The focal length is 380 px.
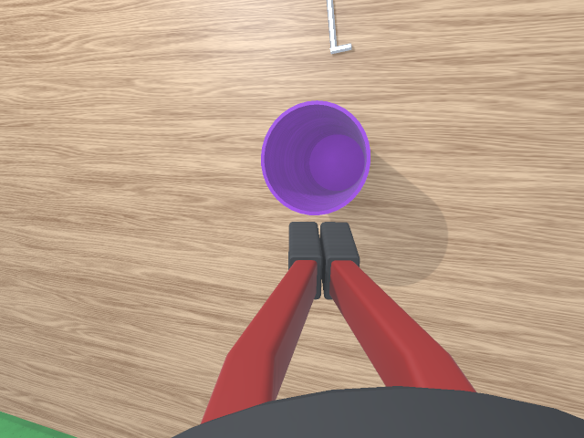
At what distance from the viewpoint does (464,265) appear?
1.192 feet

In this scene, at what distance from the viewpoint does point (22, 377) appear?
57.7 centimetres

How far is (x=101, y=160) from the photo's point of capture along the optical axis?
1.596ft

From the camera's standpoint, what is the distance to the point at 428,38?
0.353 metres

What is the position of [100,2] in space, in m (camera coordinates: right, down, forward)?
(-0.233, -0.264, 0.461)

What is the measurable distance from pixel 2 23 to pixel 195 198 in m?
0.376

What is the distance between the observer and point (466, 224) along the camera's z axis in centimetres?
35.9

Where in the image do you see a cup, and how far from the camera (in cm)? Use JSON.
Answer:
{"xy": [316, 158], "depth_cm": 39.4}

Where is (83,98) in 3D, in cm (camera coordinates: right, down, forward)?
(-26.7, -15.5, 48.5)

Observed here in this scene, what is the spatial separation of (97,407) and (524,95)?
642mm

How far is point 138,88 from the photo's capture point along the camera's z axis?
0.458 metres

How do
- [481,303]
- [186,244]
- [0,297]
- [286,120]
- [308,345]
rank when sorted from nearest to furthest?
[286,120], [481,303], [308,345], [186,244], [0,297]

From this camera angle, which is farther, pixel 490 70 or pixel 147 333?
pixel 147 333

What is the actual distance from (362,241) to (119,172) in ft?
1.037

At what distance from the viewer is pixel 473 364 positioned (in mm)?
371

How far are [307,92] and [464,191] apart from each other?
0.184 m

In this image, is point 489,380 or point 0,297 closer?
point 489,380

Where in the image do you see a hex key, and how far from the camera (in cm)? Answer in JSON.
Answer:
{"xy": [332, 31], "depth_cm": 37.4}

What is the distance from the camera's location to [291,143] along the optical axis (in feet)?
1.146
